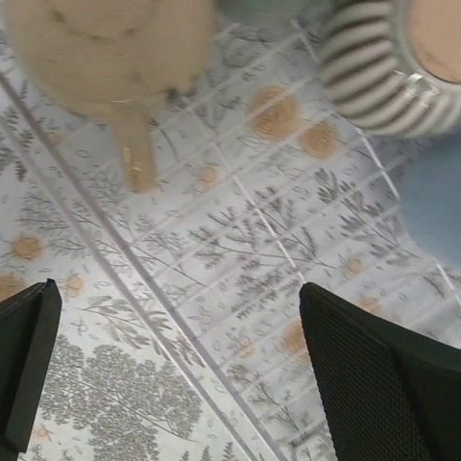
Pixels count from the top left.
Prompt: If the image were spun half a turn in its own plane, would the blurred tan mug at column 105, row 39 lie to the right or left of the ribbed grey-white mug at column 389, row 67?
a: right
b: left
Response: a

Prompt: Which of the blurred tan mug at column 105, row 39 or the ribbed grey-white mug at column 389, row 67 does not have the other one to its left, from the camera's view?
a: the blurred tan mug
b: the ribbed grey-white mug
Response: a

